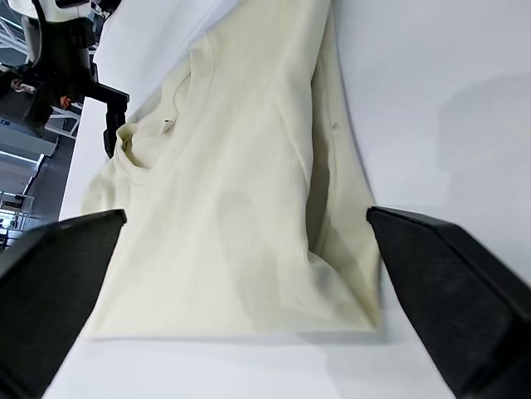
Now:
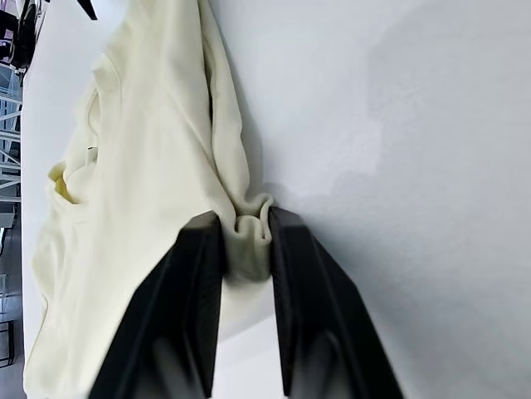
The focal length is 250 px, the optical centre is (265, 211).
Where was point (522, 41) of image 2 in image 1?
out of view
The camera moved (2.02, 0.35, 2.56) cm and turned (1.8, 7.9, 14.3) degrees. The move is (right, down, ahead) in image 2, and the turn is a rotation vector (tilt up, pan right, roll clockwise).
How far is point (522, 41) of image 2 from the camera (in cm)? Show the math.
Same point in image 1: out of view, so can't triangulate
Depth ≈ 6.1 cm
